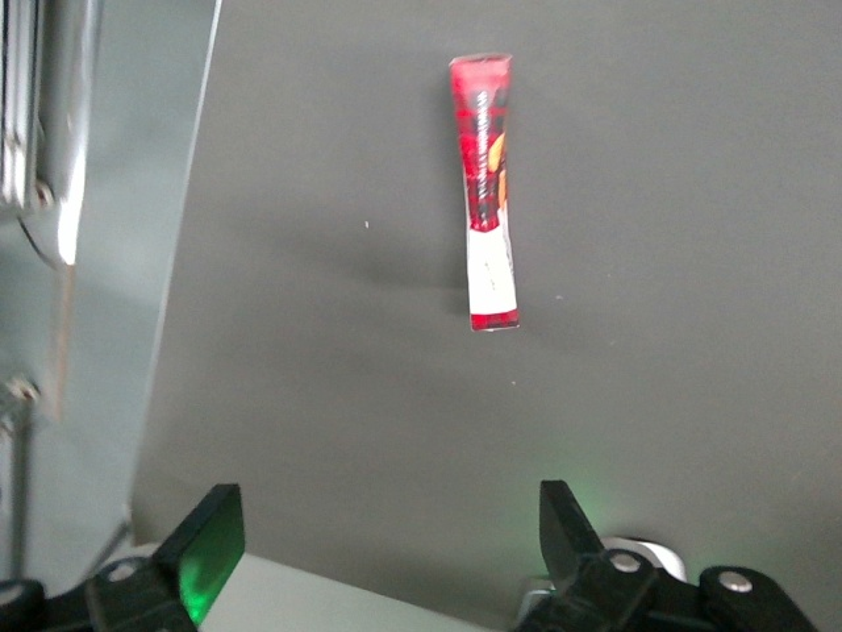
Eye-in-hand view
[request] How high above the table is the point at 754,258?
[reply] About 0 mm
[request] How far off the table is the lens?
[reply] About 498 mm
